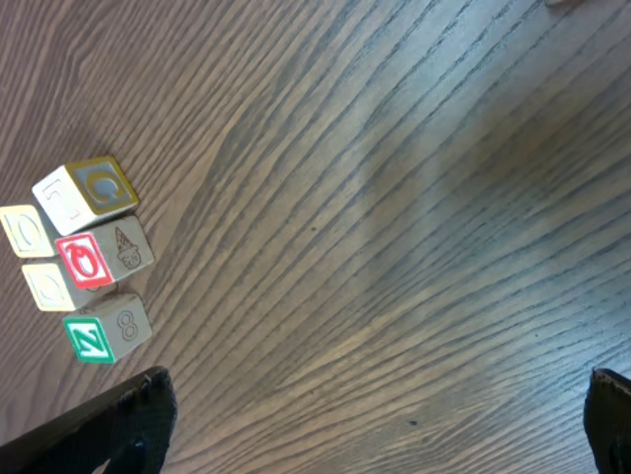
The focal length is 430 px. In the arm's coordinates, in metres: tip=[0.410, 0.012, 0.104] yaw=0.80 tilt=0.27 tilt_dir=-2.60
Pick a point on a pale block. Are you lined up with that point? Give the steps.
Pale block: pixel (108, 328)
Going straight down, the gripper lands at: (441, 230)
Gap right in the picture ≈ -0.189 m
Gap up in the picture ≈ -0.072 m
Picture right, in the arm's axes = (cos(yaw), sin(yaw)) = (cos(0.80), sin(0.80)) = (0.697, 0.717)
Picture up, in the arm's axes = (-sin(yaw), cos(yaw)) = (-0.717, 0.697)
Move = gap right · picture right + gap up · picture up = -0.189 · (0.697, 0.717) + (-0.072) · (-0.717, 0.697) = (-0.080, -0.186) m
Target = tip + move = (0.410, 0.012) + (-0.080, -0.186) = (0.330, -0.174) m
Length of the move = √((-0.080)² + (-0.186)²) = 0.202 m
Lined up (within 0.02 m)? 0.202 ≥ 0.02, so no
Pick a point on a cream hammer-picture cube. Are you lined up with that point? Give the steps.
Cream hammer-picture cube: pixel (84, 192)
Going straight down, the gripper lands at: (441, 230)
Gap right in the picture ≈ -0.177 m
Gap up in the picture ≈ 0.011 m
Picture right, in the arm's axes = (cos(yaw), sin(yaw)) = (cos(0.80), sin(0.80)) = (0.697, 0.717)
Picture up, in the arm's axes = (-sin(yaw), cos(yaw)) = (-0.717, 0.697)
Move = gap right · picture right + gap up · picture up = -0.177 · (0.697, 0.717) + 0.011 · (-0.717, 0.697) = (-0.131, -0.119) m
Target = tip + move = (0.410, 0.012) + (-0.131, -0.119) = (0.279, -0.107) m
Length of the move = √((-0.131)² + (-0.119)²) = 0.177 m
Lined up (within 0.02 m)? 0.177 ≥ 0.02, so no
